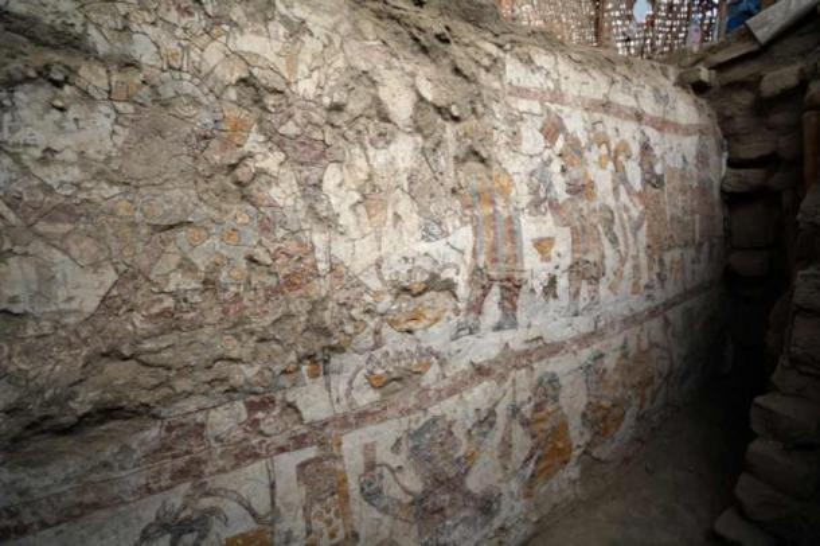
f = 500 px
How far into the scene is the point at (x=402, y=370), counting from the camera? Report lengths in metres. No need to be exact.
1.29 metres

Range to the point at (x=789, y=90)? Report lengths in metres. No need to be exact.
2.15 metres

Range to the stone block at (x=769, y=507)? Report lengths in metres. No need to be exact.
1.56 metres

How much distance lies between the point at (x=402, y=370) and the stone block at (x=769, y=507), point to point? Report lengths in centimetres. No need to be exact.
128 centimetres

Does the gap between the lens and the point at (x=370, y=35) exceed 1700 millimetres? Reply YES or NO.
NO

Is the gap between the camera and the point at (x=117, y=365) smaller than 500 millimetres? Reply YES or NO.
NO

